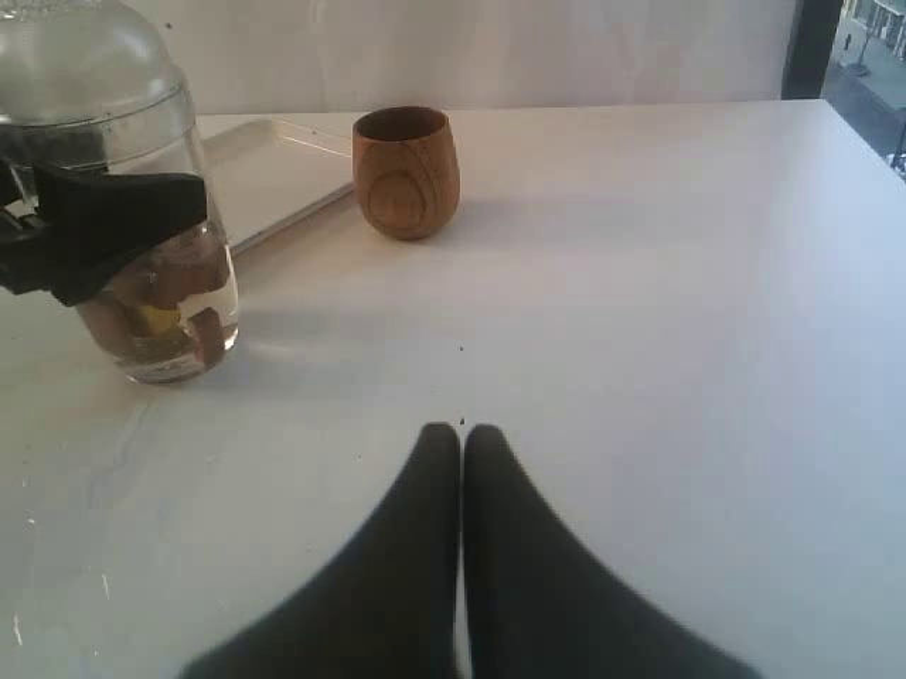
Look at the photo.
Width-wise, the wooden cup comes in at 7 cm.
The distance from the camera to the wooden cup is 43 cm.
